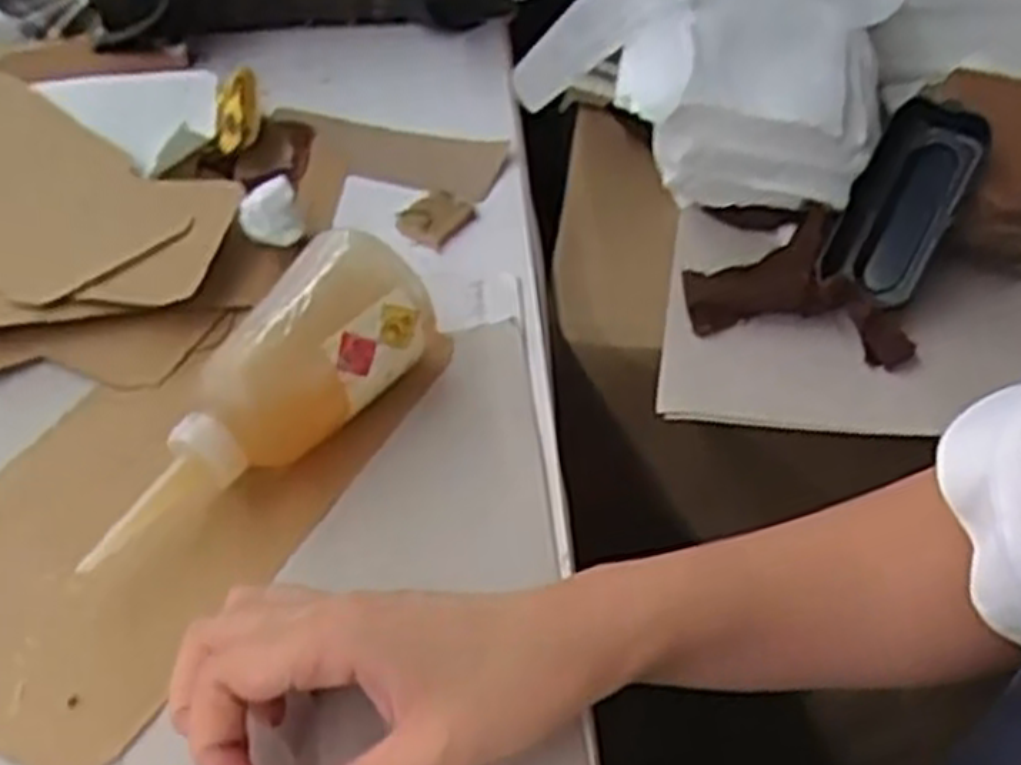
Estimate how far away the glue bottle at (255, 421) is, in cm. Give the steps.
Edges: (381, 239), (85, 575)
True span ~ 18.2 cm
Span in pixels = sqrt((381 - 85)**2 + (575 - 239)**2) = 448 px
Focal length ~ 1130 px
Distance from the camera = focal length * true span / span in pixels = 1130 * 18.2 / 448 = 45.9 cm
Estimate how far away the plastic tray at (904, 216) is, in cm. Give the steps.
Edges: (956, 106), (858, 288)
True span ~ 10.6 cm
Span in pixels = sqrt((956 - 858)**2 + (288 - 106)**2) = 207 px
Distance from the camera = focal length * true span / span in pixels = 1130 * 10.6 / 207 = 57.9 cm
